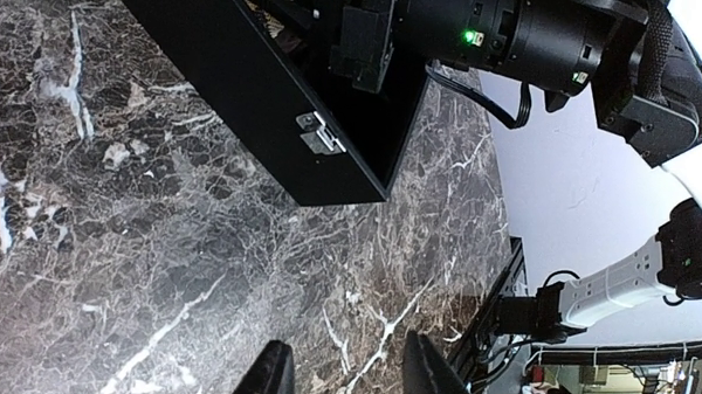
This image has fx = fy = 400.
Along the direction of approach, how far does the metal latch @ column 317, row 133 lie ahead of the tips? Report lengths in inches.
Approx. 5.2 in.
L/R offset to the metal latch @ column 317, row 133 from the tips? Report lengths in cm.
1.5 cm to the left.
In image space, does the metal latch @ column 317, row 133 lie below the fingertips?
No.
